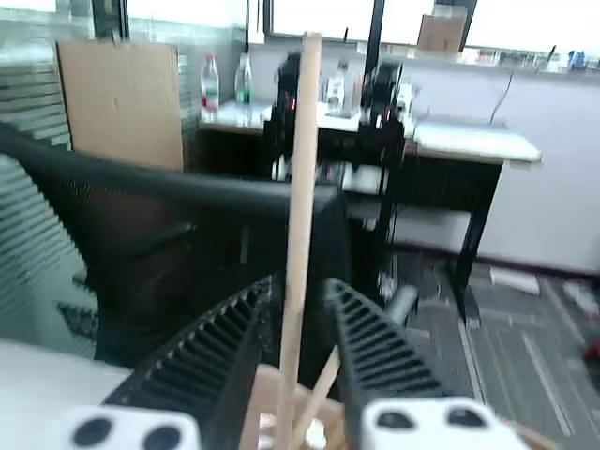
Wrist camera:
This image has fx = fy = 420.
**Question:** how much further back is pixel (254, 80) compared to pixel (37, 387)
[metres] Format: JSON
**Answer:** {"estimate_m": 1.487}

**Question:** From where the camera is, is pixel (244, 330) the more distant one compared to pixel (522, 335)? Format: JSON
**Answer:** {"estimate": false}

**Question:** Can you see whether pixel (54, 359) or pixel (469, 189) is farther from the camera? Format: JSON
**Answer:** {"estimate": "pixel (469, 189)"}

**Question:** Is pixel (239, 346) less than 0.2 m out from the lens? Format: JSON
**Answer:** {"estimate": true}

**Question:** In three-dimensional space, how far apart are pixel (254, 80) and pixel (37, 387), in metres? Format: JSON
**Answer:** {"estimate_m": 1.680}

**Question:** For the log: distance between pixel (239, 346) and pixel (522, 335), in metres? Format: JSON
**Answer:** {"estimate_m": 1.913}

